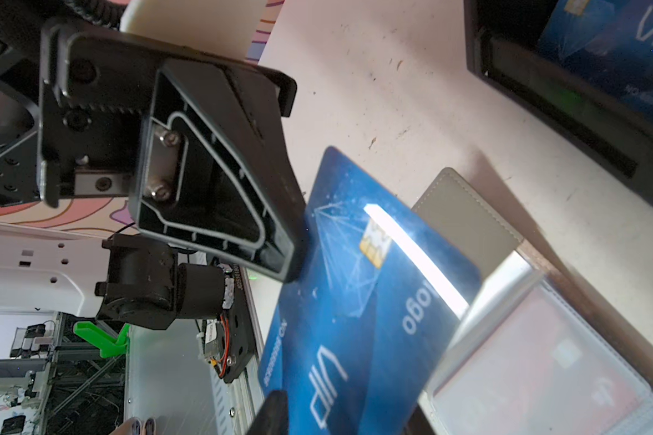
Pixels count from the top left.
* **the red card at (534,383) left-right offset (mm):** right 94
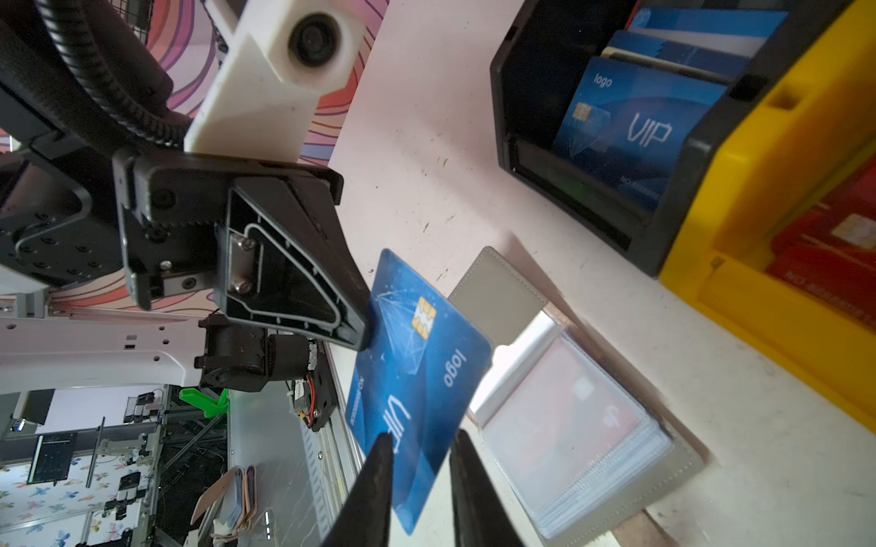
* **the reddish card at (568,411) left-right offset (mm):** right 88
